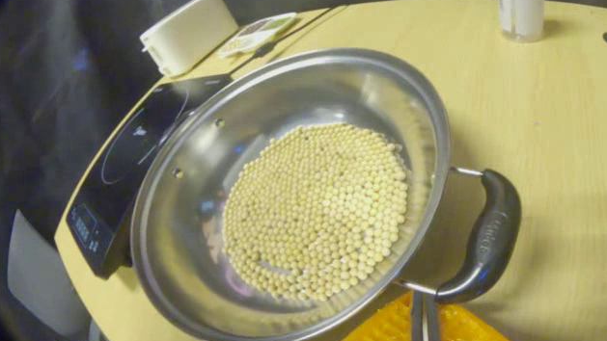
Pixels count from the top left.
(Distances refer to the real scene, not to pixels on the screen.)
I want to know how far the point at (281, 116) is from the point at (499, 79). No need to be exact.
About 9 inches
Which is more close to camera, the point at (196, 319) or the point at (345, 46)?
The point at (196, 319)
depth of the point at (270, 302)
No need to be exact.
About 8 inches
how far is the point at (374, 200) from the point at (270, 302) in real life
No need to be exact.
About 5 inches
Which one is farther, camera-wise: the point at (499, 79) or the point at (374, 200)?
The point at (499, 79)
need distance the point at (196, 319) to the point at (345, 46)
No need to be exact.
About 17 inches
